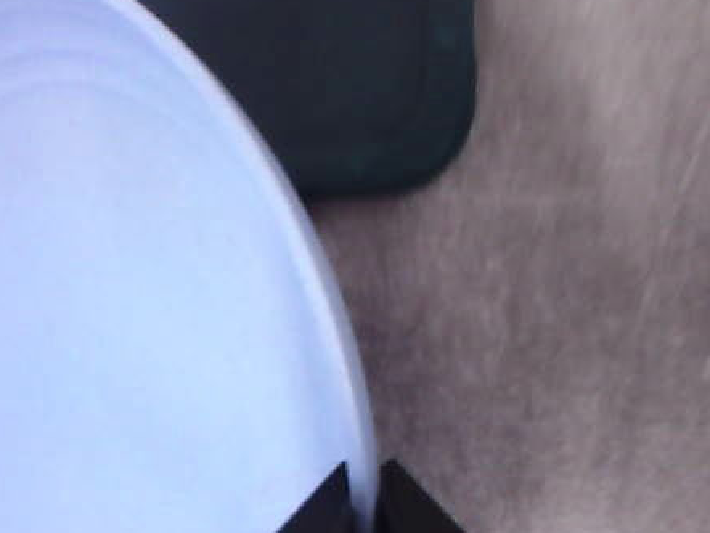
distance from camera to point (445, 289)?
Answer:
19.8 centimetres.
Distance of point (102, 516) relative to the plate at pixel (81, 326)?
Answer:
4.7 centimetres.
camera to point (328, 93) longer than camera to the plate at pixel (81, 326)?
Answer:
Yes.
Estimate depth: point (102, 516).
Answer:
17.6 centimetres.
